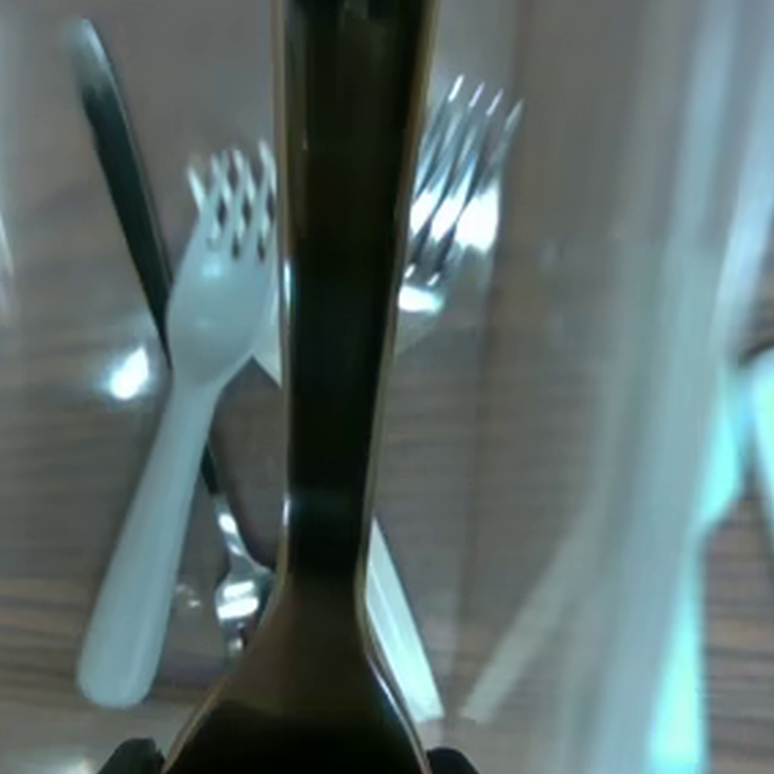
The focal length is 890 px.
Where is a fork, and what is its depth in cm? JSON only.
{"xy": [225, 288], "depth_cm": 24.2}
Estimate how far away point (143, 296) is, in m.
0.24
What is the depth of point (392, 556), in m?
0.26
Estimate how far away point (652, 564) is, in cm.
25.4
